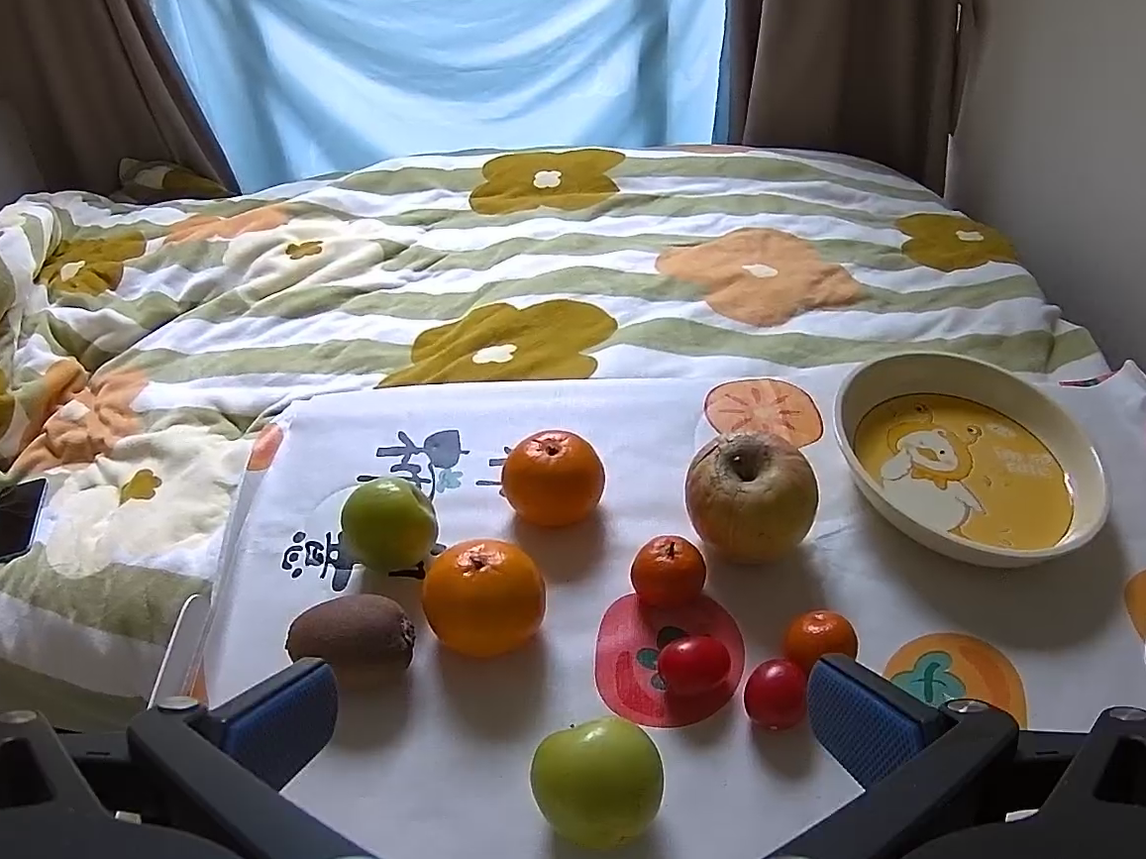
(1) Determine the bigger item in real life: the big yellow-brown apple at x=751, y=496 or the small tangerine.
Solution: big yellow-brown apple
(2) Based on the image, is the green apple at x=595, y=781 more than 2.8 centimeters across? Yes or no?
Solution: Yes
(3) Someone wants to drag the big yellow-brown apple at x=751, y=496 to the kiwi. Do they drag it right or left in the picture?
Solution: left
